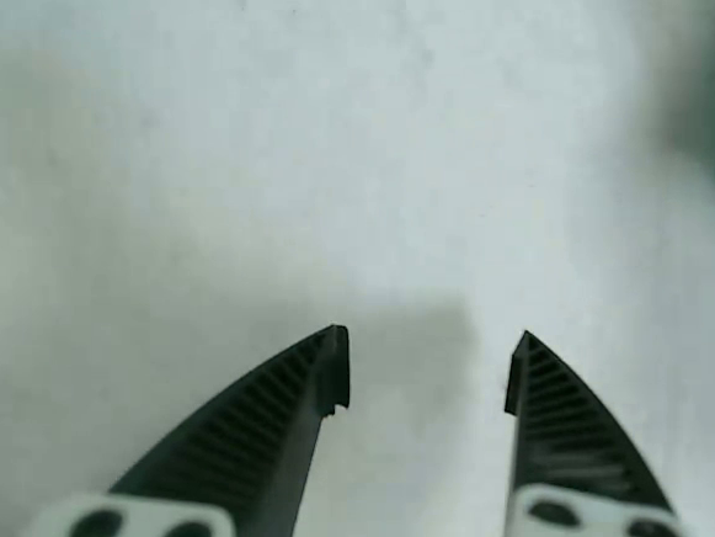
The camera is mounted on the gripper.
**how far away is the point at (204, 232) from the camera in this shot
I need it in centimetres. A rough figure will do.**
16 cm

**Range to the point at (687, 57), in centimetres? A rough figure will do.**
16 cm

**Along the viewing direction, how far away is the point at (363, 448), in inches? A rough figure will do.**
6 in

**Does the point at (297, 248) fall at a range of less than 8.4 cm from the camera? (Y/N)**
N

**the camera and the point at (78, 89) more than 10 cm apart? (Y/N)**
Y

